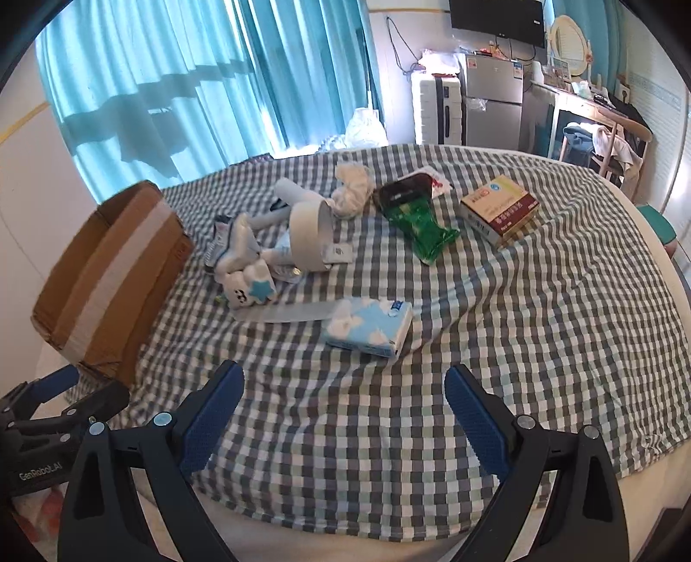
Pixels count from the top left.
How far apart are the spot at pixel x=310, y=245 and the spot at pixel x=548, y=372 in real space, point to point? In mm, please.
270 mm
Could you estimate how far the spot at pixel x=473, y=94 is from the camera? In mm, please.
1129 mm
What distance is the spot at pixel x=254, y=263 from the camera at? In mm, please.
292 mm
From this vantage point, how far off is the spot at pixel x=310, y=245? In mm, please.
262 mm
From where the camera sits, does the spot at pixel x=558, y=340 lie nearer than the spot at pixel x=485, y=113?
yes
What is the distance between the camera and the spot at pixel x=158, y=340? In mm, please.
295 mm
Estimate how far from the lens the spot at pixel x=548, y=372 is. In mm, please.
192 mm
